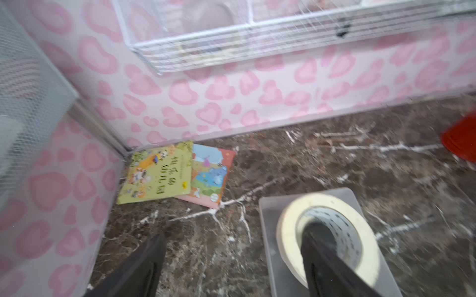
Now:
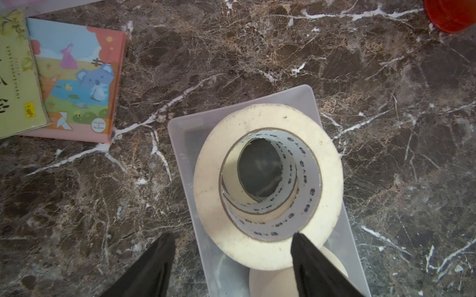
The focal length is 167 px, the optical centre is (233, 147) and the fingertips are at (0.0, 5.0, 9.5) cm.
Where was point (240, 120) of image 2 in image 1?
[305, 199]
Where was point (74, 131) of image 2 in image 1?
[200, 199]
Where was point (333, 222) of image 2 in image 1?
[375, 274]
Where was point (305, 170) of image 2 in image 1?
[351, 239]
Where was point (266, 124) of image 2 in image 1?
[321, 204]
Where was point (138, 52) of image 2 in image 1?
[240, 161]
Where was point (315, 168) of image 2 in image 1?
[356, 236]
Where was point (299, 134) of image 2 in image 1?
[342, 212]
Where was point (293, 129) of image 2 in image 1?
[338, 209]
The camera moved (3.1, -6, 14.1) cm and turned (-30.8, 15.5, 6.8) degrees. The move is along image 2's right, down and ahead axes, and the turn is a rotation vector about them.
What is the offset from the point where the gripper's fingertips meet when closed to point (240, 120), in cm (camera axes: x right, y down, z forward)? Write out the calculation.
Match in image 1: (305, 199)
Lens distortion: small, but non-square pixels can throw off triangulation
Estimated depth ≈ 12.8 cm
Right of the camera = (x − centre x) × depth / focal length = (240 − 233) × 12.8 / 167 = 0.5 cm
Down from the camera = (y − centre y) × depth / focal length = (120 − 147) × 12.8 / 167 = -2.1 cm
From the fingertips = (right, down, depth) − fingertips = (0.5, -2.1, 12.8) − (0.0, 5.0, 9.5) = (0.5, -7.1, 3.3) cm
Between the fingers? no
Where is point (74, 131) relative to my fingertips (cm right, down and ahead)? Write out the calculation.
Match in image 1: (200, 199)
Lens distortion: small
Without the rotation = (200, 199) rotated by (30.8, -15.5, -6.8) degrees = (151, 114)
Disparity in x = 151 − 74 = 77 px
Pixels from centre = 151 − 233 = -82 px
Depth = (focal length × move right − pixels from centre × move ahead) / disparity = (167 × 3.1 − (-82) × 14.1) / 77 = (517.7 − (-1156.2)) / 77 = 1673.9 / 77 = 21.7 cm
Right of the camera = (x − centre x) × depth / focal length = (74 − 233) × 21.7 / 167 = -20.7 cm
Down from the camera = (y − centre y) × depth / focal length = (131 − 147) × 21.7 / 167 = -2.1 cm
From the fingertips = (right, down, depth) − fingertips = (-20.7, -2.1, 21.7) − (0.0, 5.0, 9.5) = (-20.7, -7.1, 12.2) cm
Between the fingers? no
